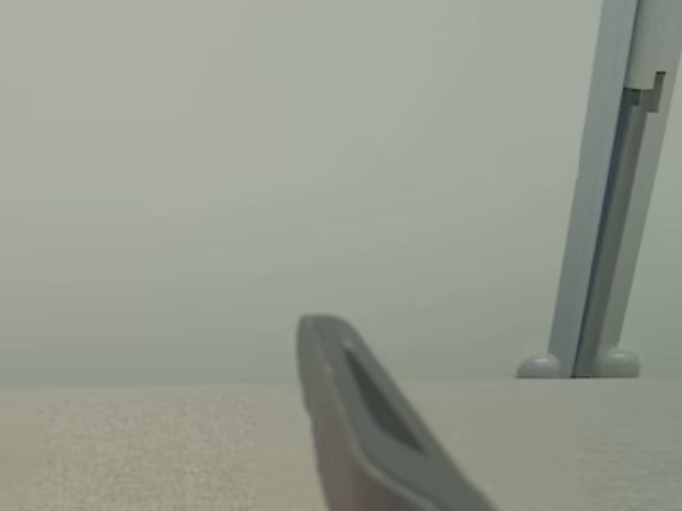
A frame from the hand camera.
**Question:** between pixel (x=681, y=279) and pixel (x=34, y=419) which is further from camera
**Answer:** Of pixel (x=681, y=279) and pixel (x=34, y=419), the camera is farther from pixel (x=681, y=279).

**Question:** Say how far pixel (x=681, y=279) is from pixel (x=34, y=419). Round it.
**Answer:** The estimated distance from pixel (x=34, y=419) to pixel (x=681, y=279) is 65 cm.

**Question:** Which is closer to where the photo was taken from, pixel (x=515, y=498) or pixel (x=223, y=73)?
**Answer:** From the camera's viewpoint, the closer of pixel (x=515, y=498) and pixel (x=223, y=73) is pixel (x=515, y=498).

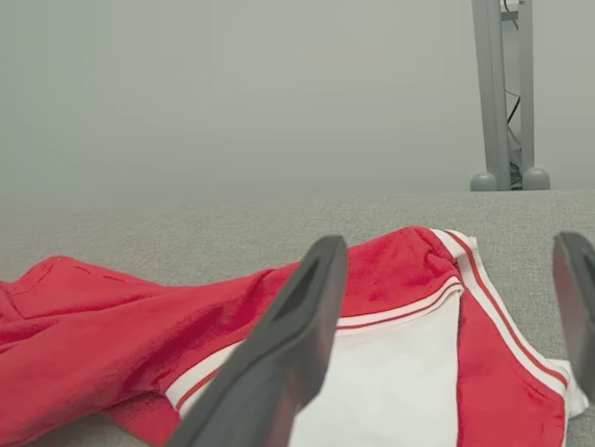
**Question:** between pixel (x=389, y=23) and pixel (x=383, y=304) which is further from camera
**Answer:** Of pixel (x=389, y=23) and pixel (x=383, y=304), the camera is farther from pixel (x=389, y=23).

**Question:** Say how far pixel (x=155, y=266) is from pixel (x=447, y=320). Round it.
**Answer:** The estimated distance from pixel (x=447, y=320) to pixel (x=155, y=266) is 26 cm.

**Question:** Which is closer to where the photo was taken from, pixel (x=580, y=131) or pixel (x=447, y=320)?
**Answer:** From the camera's viewpoint, the closer of pixel (x=580, y=131) and pixel (x=447, y=320) is pixel (x=447, y=320).

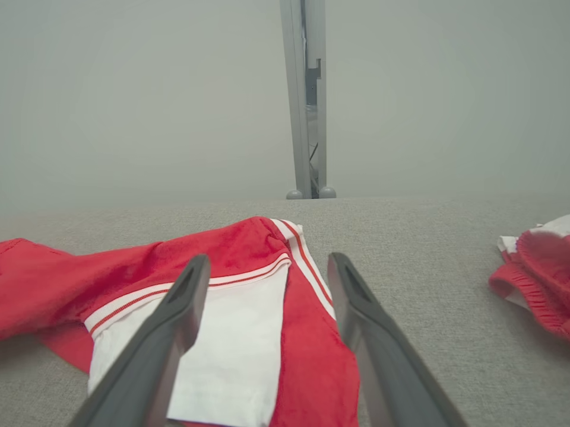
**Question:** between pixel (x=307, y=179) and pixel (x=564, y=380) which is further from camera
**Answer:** Of pixel (x=307, y=179) and pixel (x=564, y=380), the camera is farther from pixel (x=307, y=179).

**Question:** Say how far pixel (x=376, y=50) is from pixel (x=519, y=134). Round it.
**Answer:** The estimated distance from pixel (x=519, y=134) to pixel (x=376, y=50) is 33 cm.

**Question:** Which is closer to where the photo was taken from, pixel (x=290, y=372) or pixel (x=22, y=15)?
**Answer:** From the camera's viewpoint, the closer of pixel (x=290, y=372) and pixel (x=22, y=15) is pixel (x=290, y=372).

